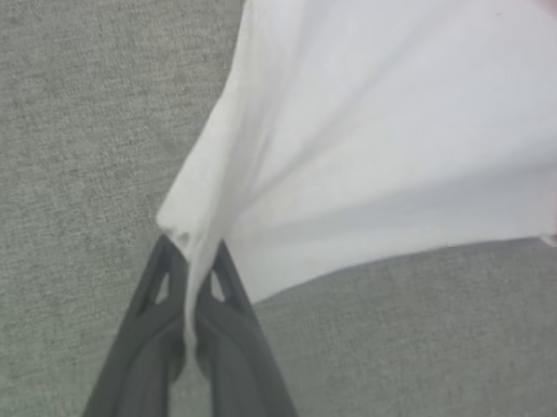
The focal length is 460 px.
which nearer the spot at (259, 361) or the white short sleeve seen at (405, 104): The spot at (259, 361)
